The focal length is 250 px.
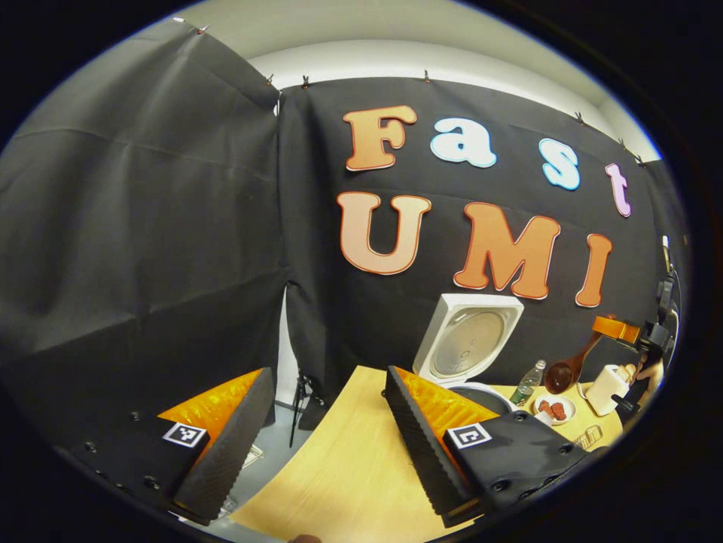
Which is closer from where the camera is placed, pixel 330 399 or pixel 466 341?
pixel 466 341

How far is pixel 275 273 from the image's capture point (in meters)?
0.849

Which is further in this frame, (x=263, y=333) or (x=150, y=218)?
(x=263, y=333)

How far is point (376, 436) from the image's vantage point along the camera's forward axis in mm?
453

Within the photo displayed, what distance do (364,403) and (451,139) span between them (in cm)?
99.0

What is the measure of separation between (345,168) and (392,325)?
0.674m

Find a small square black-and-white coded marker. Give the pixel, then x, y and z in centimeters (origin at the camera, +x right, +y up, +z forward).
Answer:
(183,434), at (-6.2, -6.9, 4.9)

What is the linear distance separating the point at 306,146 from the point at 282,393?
141.2 centimetres

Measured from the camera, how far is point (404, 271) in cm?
80.3

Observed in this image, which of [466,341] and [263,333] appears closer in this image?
[466,341]

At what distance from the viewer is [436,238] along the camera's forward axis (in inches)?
29.12

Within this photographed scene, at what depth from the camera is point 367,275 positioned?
0.865m

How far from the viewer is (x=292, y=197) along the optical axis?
2.863ft

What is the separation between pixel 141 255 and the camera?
0.320 meters

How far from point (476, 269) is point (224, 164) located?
33.30 inches

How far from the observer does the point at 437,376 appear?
0.476m

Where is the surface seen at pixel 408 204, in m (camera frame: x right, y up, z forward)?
(0.158, 0.245, 0.748)

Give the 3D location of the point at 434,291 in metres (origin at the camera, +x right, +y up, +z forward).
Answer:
(0.246, -0.074, 0.772)
